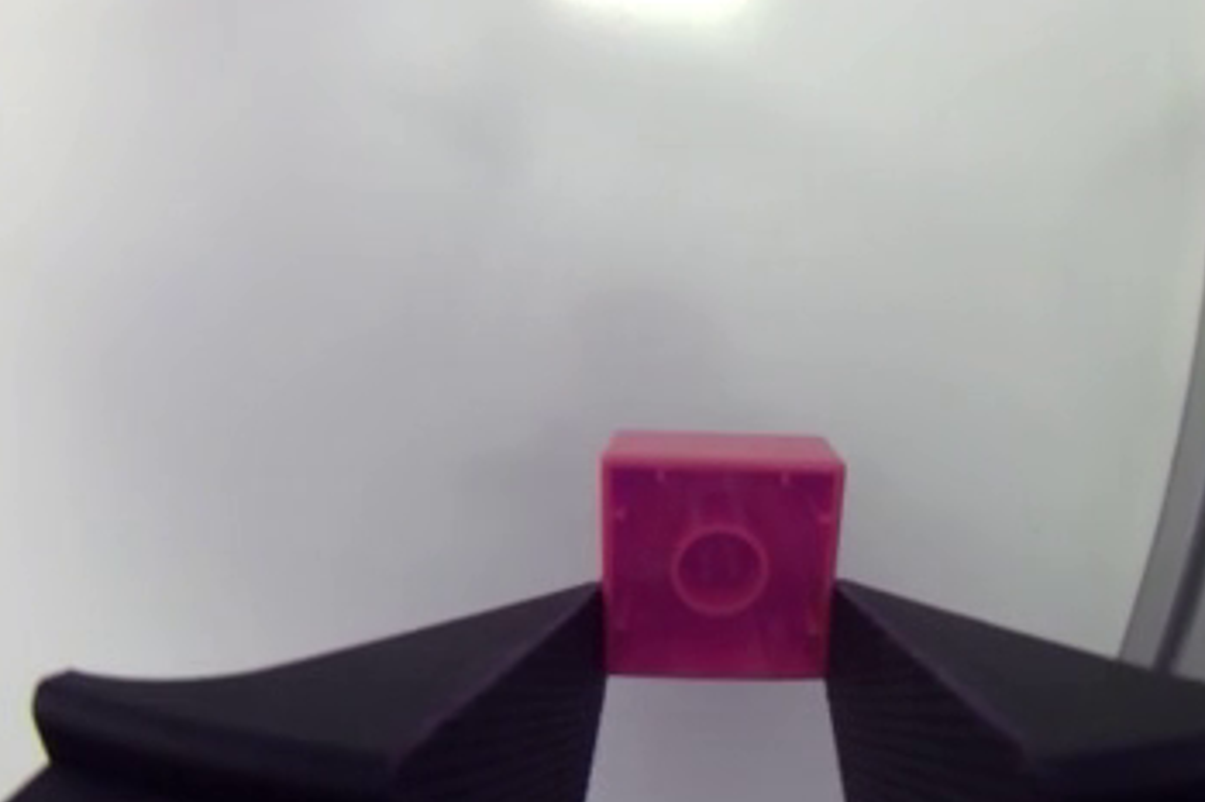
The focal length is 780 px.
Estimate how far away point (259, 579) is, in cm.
15.7
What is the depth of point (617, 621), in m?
0.102
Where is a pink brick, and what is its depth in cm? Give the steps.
Location: (721, 500)
Opposite edges: (723, 435), (723, 676)
Apparent size = 676 - 435 = 241 px
Physical size ≈ 3.3 cm
Distance from the camera = focal length × physical size / apparent size = 780 × 3.3 / 241 = 10.7 cm
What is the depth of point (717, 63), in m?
0.158
